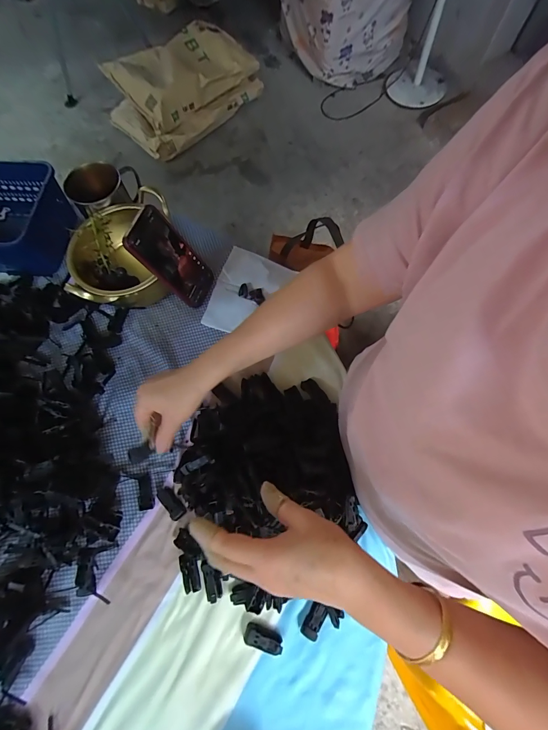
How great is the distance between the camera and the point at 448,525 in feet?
0.66

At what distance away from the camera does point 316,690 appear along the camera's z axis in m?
0.40

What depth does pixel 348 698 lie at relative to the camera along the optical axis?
400 millimetres

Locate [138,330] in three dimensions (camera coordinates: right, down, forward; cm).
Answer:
(-23.1, -5.8, 55.9)

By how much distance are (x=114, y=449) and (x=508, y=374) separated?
501mm

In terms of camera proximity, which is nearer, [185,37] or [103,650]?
[103,650]

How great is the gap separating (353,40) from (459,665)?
2602 mm

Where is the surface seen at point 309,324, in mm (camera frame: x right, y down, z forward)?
(42, -48, 388)

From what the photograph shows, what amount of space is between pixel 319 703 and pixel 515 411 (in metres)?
0.45

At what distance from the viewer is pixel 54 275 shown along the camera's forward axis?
61.5 cm

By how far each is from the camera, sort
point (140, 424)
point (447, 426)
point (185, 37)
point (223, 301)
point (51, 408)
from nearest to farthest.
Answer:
point (447, 426) → point (140, 424) → point (51, 408) → point (223, 301) → point (185, 37)

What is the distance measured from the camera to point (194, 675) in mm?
403

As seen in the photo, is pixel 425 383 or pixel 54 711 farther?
pixel 54 711

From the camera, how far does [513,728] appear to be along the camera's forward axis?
0.716ft

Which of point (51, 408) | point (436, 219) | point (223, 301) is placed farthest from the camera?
point (223, 301)

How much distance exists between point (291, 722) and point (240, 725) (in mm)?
60

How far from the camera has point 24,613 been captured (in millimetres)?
416

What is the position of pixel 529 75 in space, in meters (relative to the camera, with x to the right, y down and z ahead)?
(0.137, -0.156, 0.177)

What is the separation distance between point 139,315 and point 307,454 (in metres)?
0.37

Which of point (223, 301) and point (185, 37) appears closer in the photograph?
point (223, 301)

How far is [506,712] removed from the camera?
8.65 inches

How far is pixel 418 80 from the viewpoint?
76.60 inches

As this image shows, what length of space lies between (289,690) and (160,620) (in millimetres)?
180
